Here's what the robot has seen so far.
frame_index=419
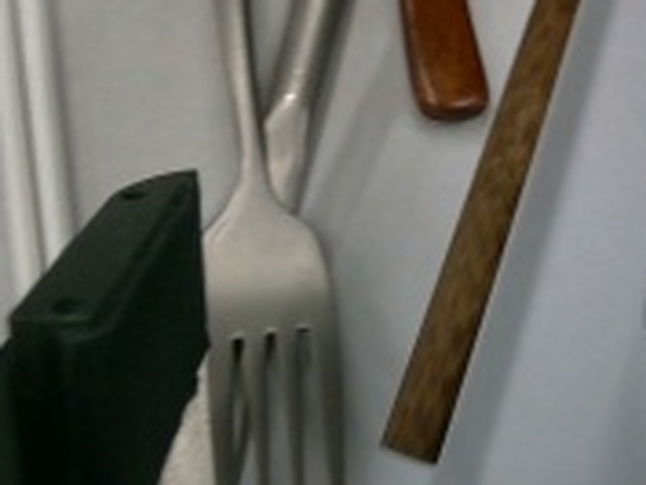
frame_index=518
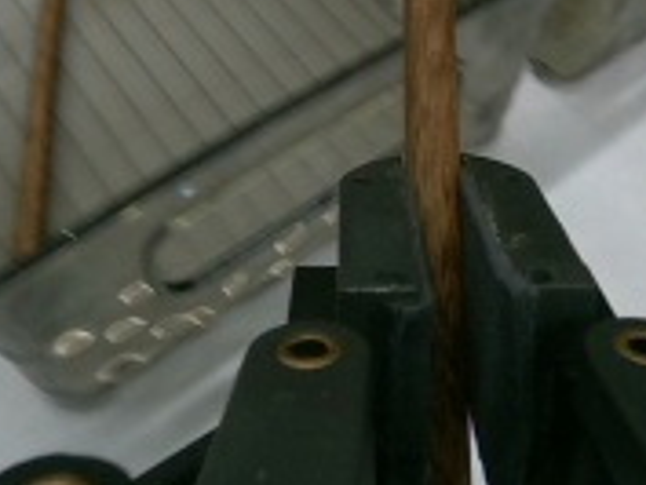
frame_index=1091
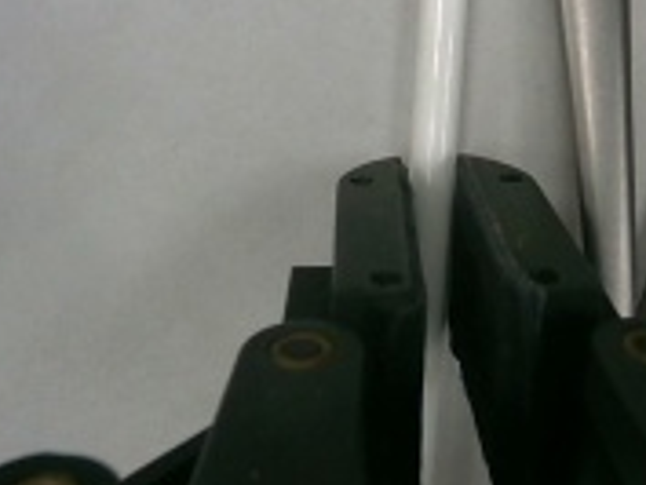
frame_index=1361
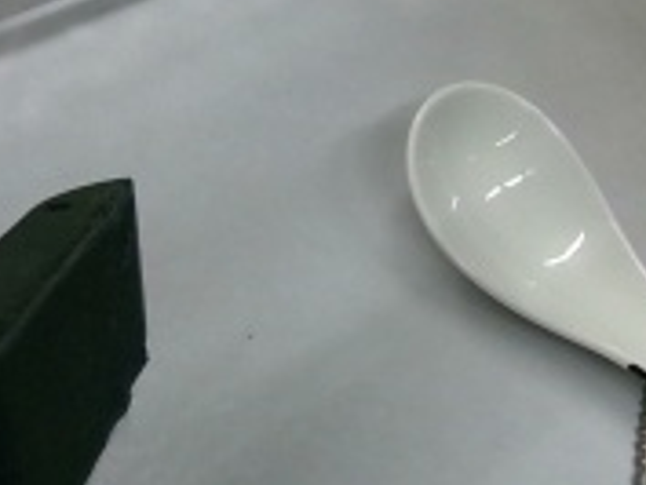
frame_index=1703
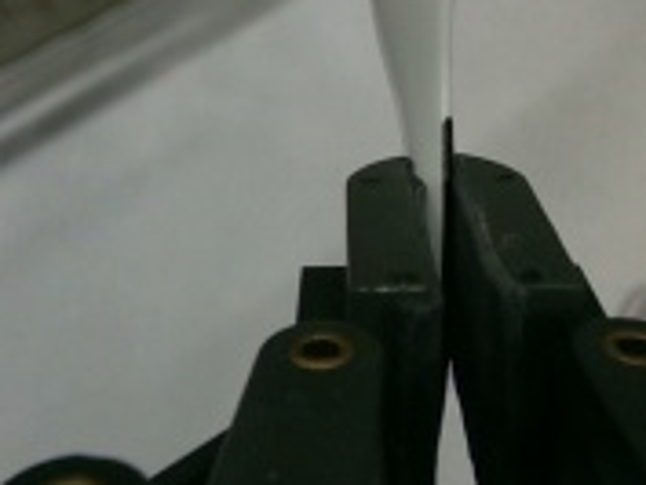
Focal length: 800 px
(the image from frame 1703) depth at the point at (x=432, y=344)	0.079 m
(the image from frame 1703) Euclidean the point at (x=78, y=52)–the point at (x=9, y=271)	0.059 m
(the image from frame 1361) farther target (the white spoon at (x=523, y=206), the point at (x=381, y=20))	the point at (x=381, y=20)
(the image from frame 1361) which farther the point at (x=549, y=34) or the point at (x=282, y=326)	the point at (x=549, y=34)
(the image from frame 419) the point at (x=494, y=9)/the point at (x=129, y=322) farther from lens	the point at (x=494, y=9)
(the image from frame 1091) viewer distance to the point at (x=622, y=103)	0.104 m
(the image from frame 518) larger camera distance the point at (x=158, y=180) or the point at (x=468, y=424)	the point at (x=158, y=180)
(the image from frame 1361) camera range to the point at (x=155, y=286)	0.165 m
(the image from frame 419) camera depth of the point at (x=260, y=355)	0.143 m
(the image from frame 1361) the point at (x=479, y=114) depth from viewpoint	0.170 m
